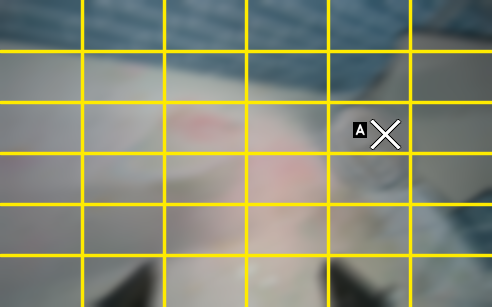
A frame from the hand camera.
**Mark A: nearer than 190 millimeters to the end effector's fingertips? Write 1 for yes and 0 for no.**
0

